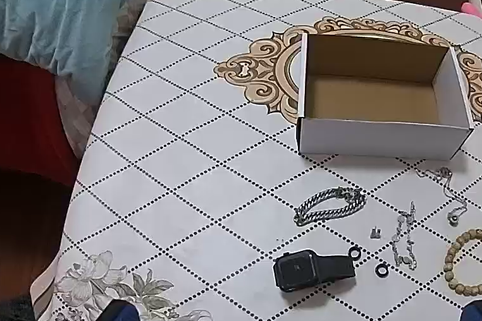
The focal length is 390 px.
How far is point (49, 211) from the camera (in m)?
0.86
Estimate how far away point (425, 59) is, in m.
0.44
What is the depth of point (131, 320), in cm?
10.6
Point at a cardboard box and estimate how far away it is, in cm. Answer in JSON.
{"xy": [373, 95], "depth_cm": 46.5}
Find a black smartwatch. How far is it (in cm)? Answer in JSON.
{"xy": [302, 268], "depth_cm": 33.2}
